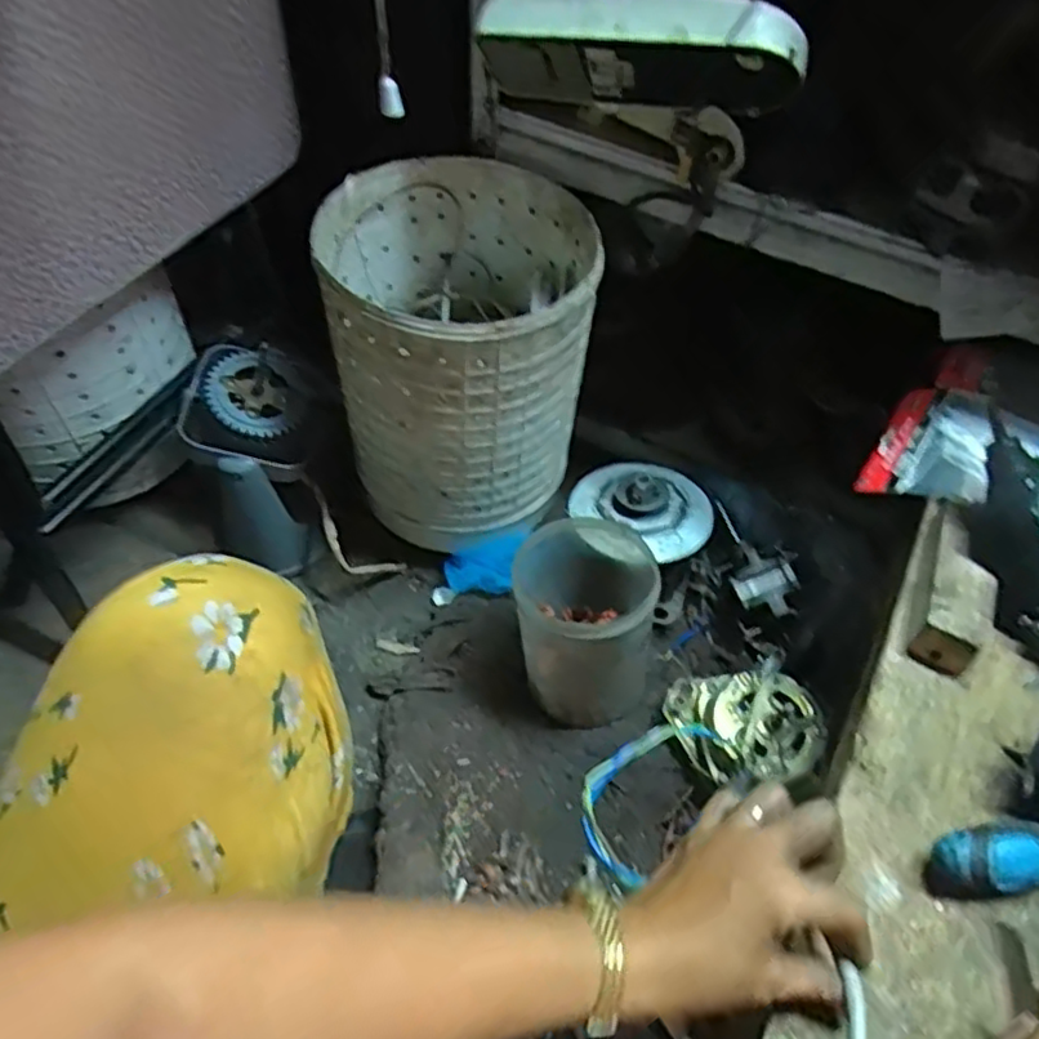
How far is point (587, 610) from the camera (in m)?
0.740
